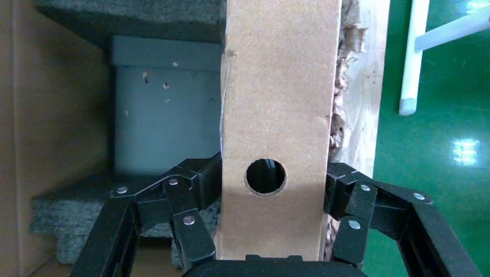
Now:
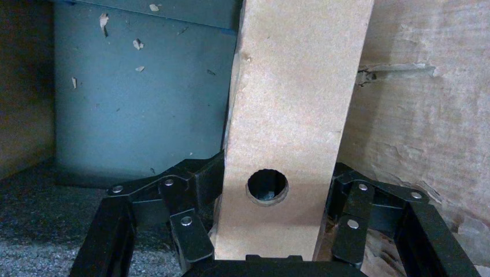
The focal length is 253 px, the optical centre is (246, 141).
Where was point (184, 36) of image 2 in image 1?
[194, 78]
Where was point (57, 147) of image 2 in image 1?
[115, 156]
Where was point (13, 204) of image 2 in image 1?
[95, 188]
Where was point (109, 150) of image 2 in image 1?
[148, 156]
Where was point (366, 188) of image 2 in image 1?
on the gripper
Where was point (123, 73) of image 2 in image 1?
[157, 104]
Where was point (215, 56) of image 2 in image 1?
[214, 89]
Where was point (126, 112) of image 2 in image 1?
[159, 129]
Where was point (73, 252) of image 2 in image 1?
hidden
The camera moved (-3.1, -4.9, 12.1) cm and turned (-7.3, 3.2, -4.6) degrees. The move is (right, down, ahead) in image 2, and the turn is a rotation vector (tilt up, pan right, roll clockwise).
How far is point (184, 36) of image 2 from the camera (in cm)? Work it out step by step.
In image 1: (194, 78)
Lens distortion: small
Corrected for the turn = (194, 78) rotated by (7.3, -3.2, 4.6) degrees = (183, 37)
Shift in x = 183 - 184 = -1 px, too small to triangulate
Depth by eye ~ 24.0 cm
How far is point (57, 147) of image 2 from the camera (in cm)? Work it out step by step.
In image 1: (115, 156)
Lens distortion: small
Corrected for the turn = (115, 156) rotated by (7.3, -3.2, 4.6) degrees = (97, 112)
Shift in x = 97 - 57 = 40 px
Pixels from centre = 97 - 246 = -149 px
Depth = (focal length * move right - pixels from centre * move ahead) / shift = (253 * (-3.1) - (-149) * 12.1) / 40 = (-784.3 - (-1802.9)) / 40 = 1018.6 / 40 = 25.5 cm
